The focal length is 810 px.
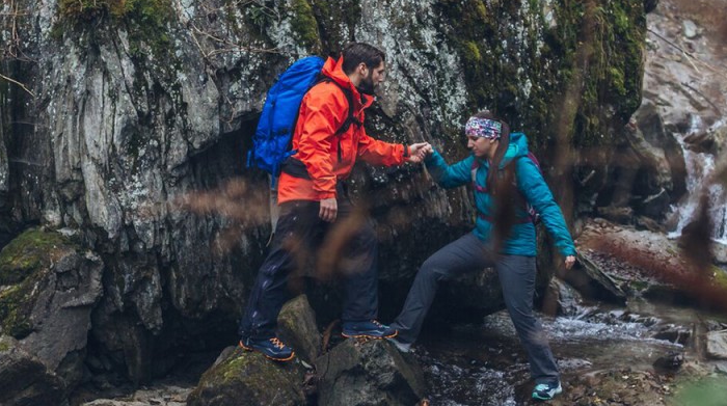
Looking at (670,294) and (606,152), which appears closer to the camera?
(670,294)

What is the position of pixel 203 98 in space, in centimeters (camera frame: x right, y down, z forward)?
(-157, -103, 799)

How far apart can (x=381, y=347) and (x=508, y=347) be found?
216cm

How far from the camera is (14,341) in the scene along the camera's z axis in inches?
276

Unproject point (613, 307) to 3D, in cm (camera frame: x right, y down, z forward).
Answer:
(327, 137, 1057)

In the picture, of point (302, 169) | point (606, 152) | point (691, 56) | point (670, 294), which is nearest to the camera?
point (670, 294)

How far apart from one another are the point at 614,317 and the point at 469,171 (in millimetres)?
3902

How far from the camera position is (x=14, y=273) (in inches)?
314

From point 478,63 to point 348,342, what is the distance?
3.38 metres

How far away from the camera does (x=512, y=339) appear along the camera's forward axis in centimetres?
928

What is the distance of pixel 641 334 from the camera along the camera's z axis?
9.85m

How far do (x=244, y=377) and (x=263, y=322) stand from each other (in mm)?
556

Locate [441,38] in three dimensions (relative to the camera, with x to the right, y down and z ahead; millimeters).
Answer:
(838, -1752, 8669)

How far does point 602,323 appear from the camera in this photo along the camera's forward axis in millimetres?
10308

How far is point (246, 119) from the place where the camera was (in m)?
8.15

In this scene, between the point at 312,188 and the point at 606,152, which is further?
the point at 606,152

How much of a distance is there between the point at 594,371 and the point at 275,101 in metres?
4.24

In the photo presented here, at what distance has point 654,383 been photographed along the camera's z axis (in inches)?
287

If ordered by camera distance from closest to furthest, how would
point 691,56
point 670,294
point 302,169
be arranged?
point 670,294
point 691,56
point 302,169

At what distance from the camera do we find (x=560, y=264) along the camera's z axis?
413 inches

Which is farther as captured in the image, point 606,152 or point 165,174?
point 606,152

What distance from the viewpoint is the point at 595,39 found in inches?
370

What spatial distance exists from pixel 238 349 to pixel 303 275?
3.79 feet
